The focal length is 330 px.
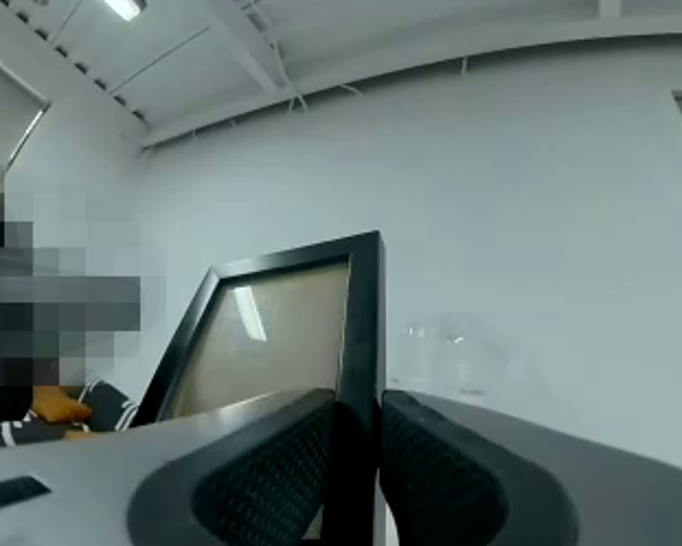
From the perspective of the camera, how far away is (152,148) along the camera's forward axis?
10.373 ft

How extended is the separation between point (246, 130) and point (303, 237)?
4.039 ft

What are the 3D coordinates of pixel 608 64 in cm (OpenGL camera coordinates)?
(124.0, 93.1, -107.4)

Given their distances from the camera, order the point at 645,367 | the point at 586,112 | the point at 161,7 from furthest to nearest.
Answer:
1. the point at 161,7
2. the point at 586,112
3. the point at 645,367

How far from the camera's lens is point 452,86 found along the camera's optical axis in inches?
58.64

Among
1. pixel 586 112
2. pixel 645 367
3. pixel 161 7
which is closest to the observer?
pixel 645 367

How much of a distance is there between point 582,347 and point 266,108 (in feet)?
7.952

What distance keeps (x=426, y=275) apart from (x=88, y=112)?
3.392 m

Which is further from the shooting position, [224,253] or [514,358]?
[224,253]

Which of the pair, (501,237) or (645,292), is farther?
(501,237)

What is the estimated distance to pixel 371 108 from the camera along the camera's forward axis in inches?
67.76

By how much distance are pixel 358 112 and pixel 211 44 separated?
119.2 cm

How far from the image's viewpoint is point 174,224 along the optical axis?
230.3 cm

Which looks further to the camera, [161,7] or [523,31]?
[161,7]

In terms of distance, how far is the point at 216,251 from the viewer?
192.7cm

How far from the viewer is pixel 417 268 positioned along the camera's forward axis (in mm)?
1267

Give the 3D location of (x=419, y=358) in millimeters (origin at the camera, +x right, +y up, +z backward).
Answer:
(193, -214, -801)

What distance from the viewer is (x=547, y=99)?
3.916 ft

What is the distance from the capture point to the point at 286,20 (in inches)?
63.53

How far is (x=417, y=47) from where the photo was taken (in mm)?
1468

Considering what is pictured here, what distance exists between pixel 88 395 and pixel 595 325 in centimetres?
279.3

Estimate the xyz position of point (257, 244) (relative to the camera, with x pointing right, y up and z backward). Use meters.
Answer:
(-0.451, 0.150, -1.763)

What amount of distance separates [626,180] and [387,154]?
1.049 m
